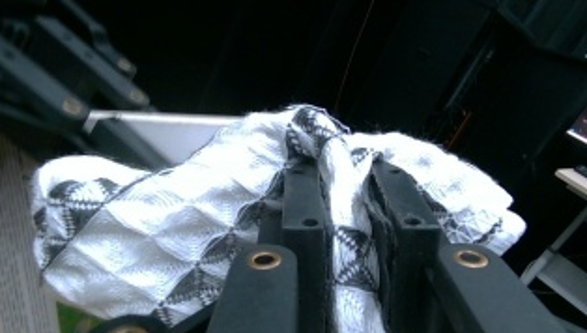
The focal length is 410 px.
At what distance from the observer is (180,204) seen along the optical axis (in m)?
0.098

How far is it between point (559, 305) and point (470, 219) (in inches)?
85.09

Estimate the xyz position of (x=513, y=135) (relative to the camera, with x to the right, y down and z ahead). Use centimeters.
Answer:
(92.0, -12.9, 165.9)

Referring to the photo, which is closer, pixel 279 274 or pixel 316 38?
pixel 279 274

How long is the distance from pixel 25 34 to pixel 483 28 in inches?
68.14

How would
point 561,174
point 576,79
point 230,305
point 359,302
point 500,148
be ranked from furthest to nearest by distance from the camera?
point 500,148, point 576,79, point 561,174, point 359,302, point 230,305

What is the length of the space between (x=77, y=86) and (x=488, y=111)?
1.933 metres

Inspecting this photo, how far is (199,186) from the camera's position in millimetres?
100

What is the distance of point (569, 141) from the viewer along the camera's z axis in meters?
1.553

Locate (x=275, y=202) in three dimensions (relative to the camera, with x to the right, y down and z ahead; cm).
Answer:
(-0.4, 0.9, 9.9)

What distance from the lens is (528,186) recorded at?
5.367 ft

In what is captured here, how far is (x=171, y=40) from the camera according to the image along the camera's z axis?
133.4cm

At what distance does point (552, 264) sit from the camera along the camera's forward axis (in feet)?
5.570

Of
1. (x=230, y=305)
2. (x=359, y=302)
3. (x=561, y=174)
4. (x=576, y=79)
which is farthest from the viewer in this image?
(x=576, y=79)

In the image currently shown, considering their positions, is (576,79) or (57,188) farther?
(576,79)

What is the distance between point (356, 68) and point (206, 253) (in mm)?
1713

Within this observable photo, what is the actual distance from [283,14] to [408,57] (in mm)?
561

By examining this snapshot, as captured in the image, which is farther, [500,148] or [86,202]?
[500,148]

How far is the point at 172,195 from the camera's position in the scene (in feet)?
0.326

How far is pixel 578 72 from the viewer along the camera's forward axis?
4.876ft

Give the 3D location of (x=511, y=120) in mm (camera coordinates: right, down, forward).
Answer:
(928, -195, 1687)

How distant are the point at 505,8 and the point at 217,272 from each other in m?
1.781

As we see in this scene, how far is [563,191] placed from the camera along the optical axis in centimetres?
159.7
